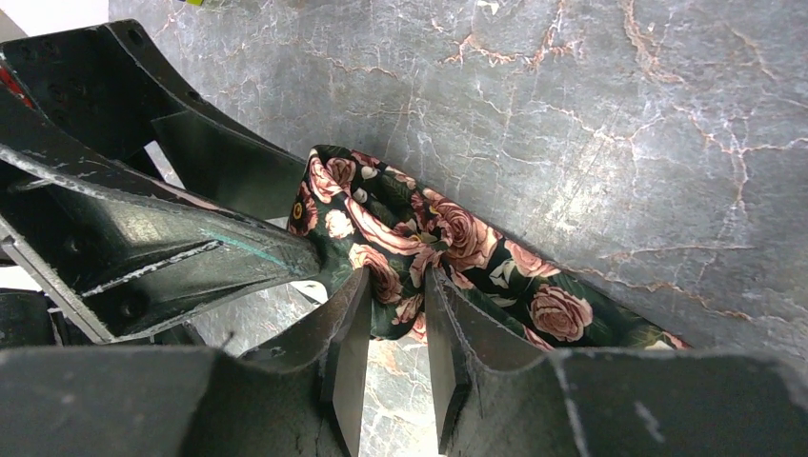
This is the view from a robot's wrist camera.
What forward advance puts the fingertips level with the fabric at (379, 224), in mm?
approx. 9 mm
